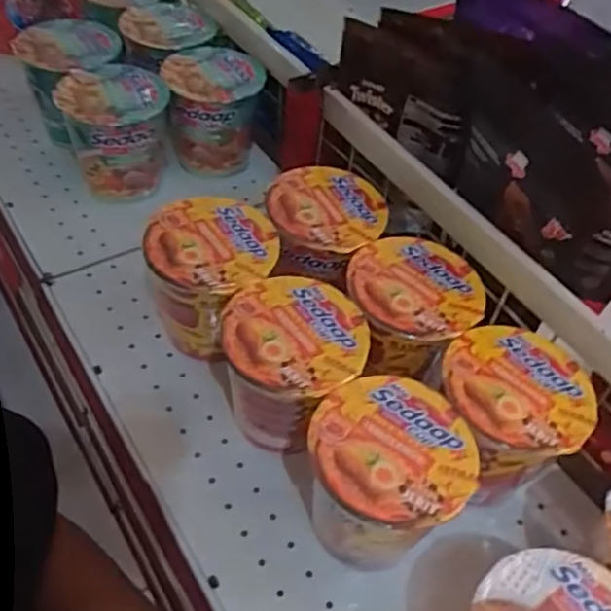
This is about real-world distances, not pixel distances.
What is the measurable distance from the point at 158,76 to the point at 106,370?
30.2cm

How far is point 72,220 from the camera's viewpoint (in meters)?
0.672

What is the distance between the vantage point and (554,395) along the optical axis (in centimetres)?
46.1

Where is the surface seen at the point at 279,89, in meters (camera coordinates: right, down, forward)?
(-0.028, -0.236, 0.711)

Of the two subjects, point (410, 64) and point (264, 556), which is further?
point (410, 64)

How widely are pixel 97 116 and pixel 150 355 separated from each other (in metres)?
0.227

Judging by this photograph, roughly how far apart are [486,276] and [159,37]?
45.9 cm

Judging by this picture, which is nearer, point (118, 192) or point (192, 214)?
point (192, 214)

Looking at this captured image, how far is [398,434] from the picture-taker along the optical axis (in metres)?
0.428

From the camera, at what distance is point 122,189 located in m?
0.671

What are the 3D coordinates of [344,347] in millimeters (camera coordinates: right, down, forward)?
(28, 30, 466)

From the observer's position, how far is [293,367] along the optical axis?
0.453 metres

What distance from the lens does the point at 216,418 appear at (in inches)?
21.27

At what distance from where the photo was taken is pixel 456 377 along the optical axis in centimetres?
46.4

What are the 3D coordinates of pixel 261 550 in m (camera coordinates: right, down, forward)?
(-0.032, 0.179, 0.476)

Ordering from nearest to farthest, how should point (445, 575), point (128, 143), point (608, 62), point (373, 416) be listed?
point (373, 416)
point (445, 575)
point (608, 62)
point (128, 143)

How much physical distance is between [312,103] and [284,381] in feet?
1.073

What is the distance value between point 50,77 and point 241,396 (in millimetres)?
405

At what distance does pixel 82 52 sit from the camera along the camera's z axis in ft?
2.234

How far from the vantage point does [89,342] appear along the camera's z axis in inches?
23.02

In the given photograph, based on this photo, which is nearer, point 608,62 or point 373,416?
point 373,416

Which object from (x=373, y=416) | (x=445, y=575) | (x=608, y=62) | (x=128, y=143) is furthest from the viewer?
(x=128, y=143)

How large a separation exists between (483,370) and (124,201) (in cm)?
41.7
